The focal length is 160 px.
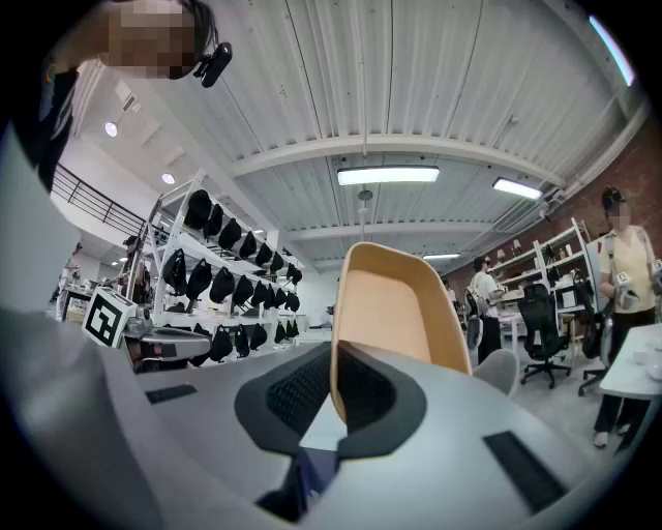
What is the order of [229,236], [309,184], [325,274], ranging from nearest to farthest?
[229,236]
[309,184]
[325,274]

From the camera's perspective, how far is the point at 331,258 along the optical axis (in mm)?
5125

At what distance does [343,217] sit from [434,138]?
2030mm

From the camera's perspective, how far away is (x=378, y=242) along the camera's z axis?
4.041 m

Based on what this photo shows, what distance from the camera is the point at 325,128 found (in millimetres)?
1349

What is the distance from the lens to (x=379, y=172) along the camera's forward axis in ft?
4.987

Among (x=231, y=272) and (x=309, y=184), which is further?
(x=309, y=184)

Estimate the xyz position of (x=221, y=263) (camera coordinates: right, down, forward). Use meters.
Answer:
(-0.852, -0.013, 1.033)

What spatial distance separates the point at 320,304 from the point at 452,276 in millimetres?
4794

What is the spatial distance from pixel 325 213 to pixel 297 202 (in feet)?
1.916

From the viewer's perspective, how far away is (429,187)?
2115 millimetres

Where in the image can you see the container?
(393, 316)

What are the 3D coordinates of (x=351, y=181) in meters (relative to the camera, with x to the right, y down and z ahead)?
(0.195, -0.960, 1.657)

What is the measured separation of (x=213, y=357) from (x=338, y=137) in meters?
2.297

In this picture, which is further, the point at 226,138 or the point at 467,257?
the point at 467,257

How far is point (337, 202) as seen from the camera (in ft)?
8.374

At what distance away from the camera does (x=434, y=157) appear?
62.13 inches

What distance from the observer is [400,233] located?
3.540 meters
